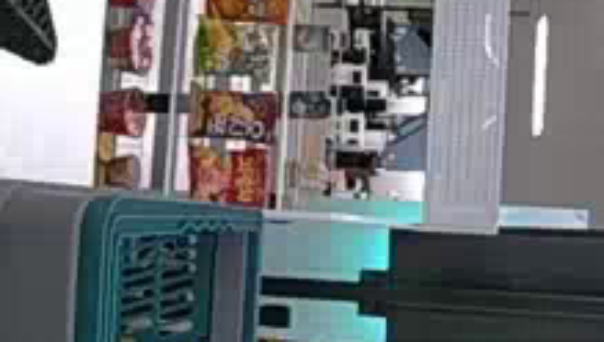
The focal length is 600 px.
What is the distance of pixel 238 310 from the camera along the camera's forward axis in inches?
20.51

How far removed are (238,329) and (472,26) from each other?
1330 mm

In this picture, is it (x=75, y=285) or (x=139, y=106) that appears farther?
(x=139, y=106)

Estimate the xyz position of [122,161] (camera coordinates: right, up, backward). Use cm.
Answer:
(-49.4, 2.4, -164.6)

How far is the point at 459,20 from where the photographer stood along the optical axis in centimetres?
163.9

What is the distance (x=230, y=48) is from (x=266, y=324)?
79.2 centimetres

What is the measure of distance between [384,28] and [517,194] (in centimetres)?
240.1

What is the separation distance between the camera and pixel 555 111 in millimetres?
5681

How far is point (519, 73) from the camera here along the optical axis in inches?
261.43

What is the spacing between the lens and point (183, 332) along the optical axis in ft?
1.750

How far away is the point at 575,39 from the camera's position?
17.627 ft

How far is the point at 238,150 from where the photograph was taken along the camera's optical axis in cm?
163.7

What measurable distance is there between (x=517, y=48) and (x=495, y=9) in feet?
18.252

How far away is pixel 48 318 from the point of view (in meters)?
0.236

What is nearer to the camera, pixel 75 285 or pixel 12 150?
pixel 75 285

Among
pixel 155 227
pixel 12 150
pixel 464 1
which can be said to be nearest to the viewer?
pixel 155 227

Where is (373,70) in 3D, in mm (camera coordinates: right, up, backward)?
(812, 1135, -6943)

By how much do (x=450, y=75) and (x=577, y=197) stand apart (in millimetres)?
3648

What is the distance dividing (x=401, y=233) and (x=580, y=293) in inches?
17.81

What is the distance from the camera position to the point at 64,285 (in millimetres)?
237

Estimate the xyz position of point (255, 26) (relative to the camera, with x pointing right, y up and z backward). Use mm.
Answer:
(-127, 387, -1645)

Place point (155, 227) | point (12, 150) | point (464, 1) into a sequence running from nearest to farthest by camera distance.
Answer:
1. point (155, 227)
2. point (12, 150)
3. point (464, 1)
